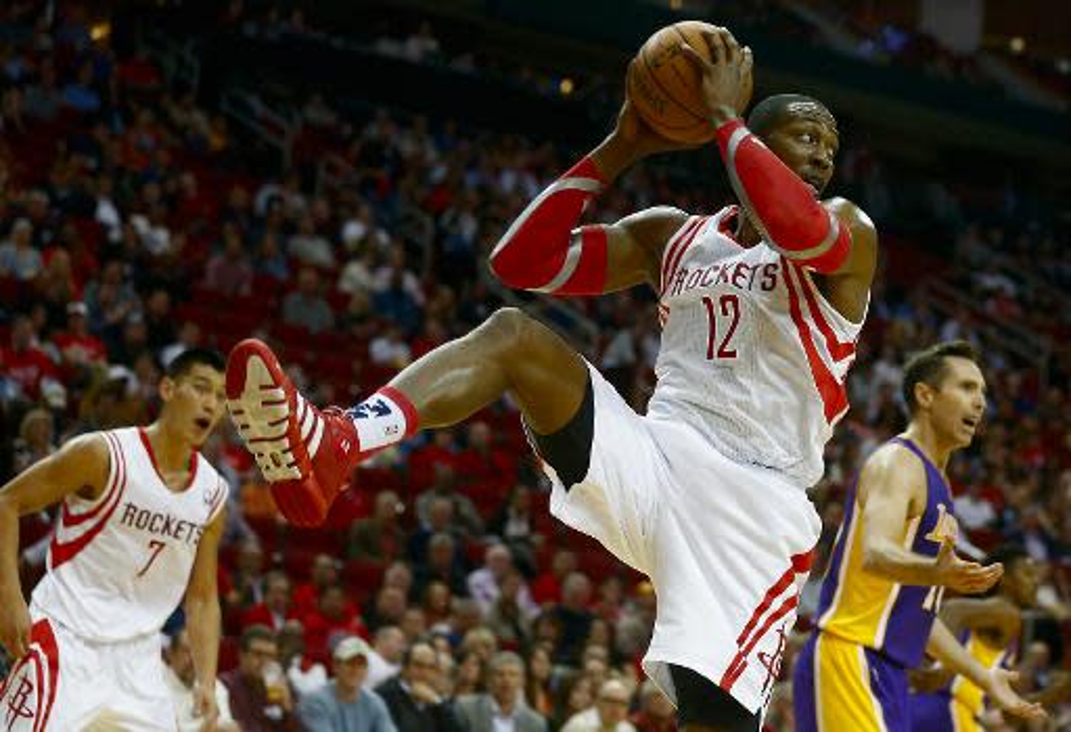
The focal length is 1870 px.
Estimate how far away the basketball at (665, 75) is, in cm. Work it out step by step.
Endpoints: (684, 20), (684, 145)
Actual span: about 34.8 cm
Span in pixels = 145 - 20 = 125 px
Depth = focal length * actual span / span in pixels = 1870 * 34.8 / 125 = 520.6 cm
